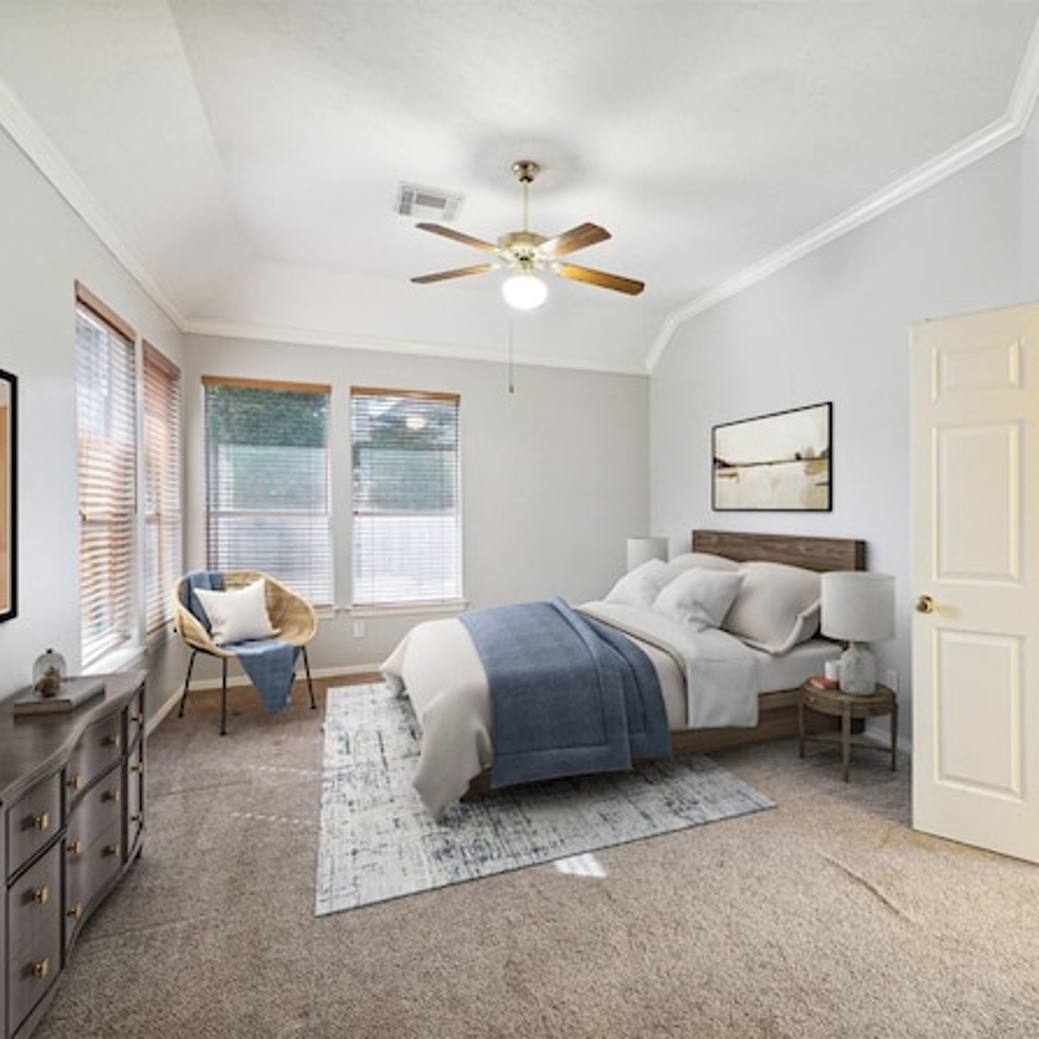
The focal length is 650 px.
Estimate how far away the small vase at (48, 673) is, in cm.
205.7
